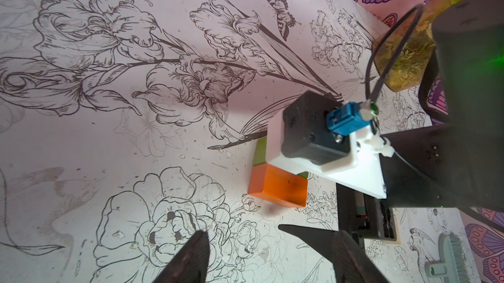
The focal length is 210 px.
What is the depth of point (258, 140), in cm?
25.8
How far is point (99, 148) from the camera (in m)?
0.167
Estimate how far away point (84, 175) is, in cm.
15.8
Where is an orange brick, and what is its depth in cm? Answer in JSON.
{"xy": [277, 186], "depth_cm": 22.1}
